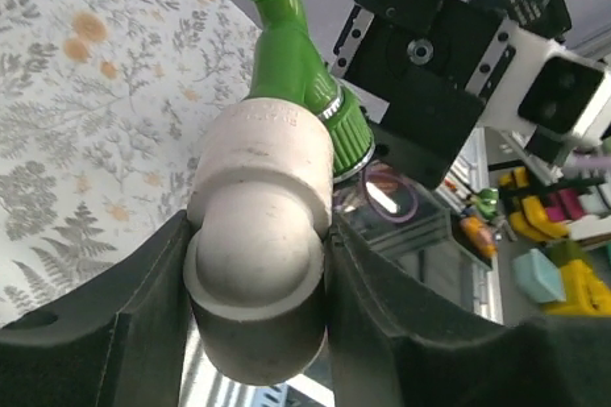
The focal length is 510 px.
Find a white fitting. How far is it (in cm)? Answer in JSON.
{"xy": [258, 208], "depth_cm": 11.3}
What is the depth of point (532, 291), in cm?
298.4
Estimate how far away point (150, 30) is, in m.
0.64
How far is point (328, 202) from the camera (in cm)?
12.6
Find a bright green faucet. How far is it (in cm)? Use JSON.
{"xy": [290, 73], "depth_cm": 16.8}
